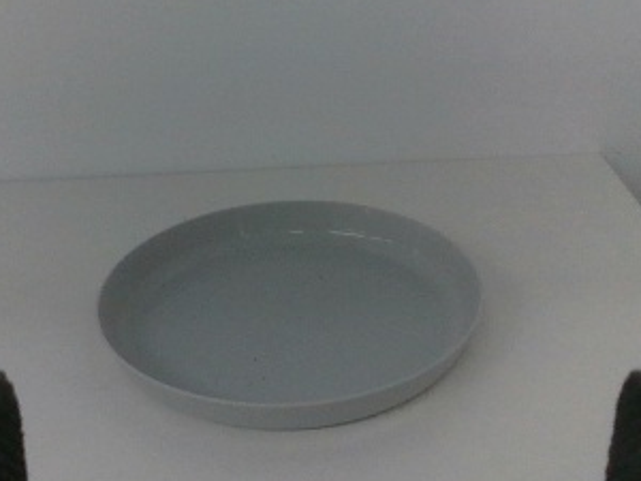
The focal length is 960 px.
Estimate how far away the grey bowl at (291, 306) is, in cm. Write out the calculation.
True span ≈ 18.2 cm
Edge pixels: (101, 315), (477, 315)
Span in pixels = 477 - 101 = 376 px
Distance from the camera = focal length · true span / span in pixels = 960 · 18.2 / 376 = 46.5 cm
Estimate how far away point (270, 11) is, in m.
0.61
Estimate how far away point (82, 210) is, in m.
0.61
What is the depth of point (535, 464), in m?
0.39
